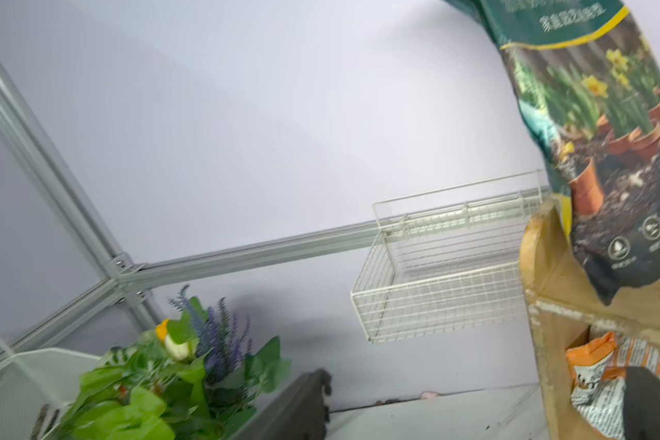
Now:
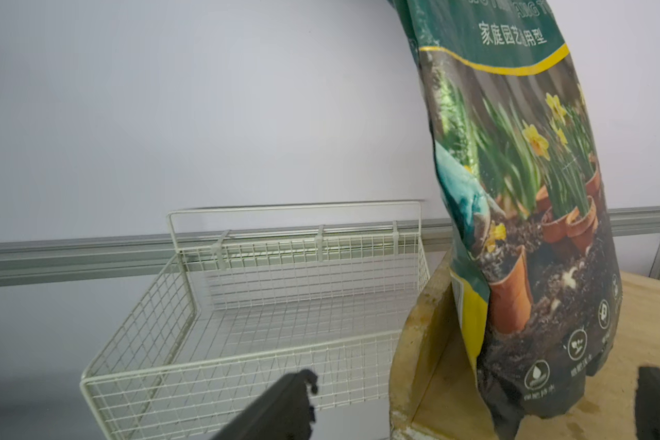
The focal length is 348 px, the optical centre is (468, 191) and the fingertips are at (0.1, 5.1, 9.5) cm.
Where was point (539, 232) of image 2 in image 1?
[604, 147]
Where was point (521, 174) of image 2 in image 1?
[581, 109]
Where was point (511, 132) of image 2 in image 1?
[570, 83]
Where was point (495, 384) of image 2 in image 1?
[588, 257]
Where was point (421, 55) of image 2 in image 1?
[502, 52]
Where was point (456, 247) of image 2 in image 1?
[546, 168]
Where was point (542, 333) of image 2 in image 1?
[615, 216]
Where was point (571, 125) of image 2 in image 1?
[633, 69]
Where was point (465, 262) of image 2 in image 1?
[553, 176]
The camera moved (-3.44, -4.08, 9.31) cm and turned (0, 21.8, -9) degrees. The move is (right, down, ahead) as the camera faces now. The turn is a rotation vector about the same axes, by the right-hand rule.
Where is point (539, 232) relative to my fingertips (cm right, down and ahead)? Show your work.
In image 1: (604, 147)
Lens distortion: small, but non-square pixels can throw off triangulation
Depth ≈ 17.7 cm
Right of the camera = (x - centre x) · depth / focal length = (539 - 468) · 17.7 / 348 = 3.6 cm
Down from the camera = (y - centre y) · depth / focal length = (232 - 191) · 17.7 / 348 = 2.1 cm
Offset = (right, down, depth) - fingertips = (3.6, 2.1, 17.7) - (0.1, 5.1, 9.5) = (3.5, -3.0, 8.2) cm
Between the fingers? no
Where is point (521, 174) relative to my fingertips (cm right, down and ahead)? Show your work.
In image 1: (581, 109)
Lens distortion: small
With the camera's turn undone = (581, 109) rotated by (0, -21.8, 9) degrees = (456, 121)
Disparity in x = 456 - 521 = -65 px
Pixels from centre = 456 - 468 = -12 px
Depth = (focal length · move right - pixels from centre · move ahead) / disparity = (348 · (-3.44) - (-12) · 9.31) / (-65) = (-1197.12 - (-111.72)) / (-65) = -1085.4 / (-65) = 16.7 cm
Right of the camera = (x - centre x) · depth / focal length = (521 - 468) · 16.7 / 348 = 2.5 cm
Down from the camera = (y - centre y) · depth / focal length = (174 - 191) · 16.7 / 348 = -0.8 cm
Offset = (right, down, depth) - fingertips = (2.5, -0.8, 16.7) - (0.1, 5.1, 9.5) = (2.4, -5.9, 7.2) cm
Between the fingers? no
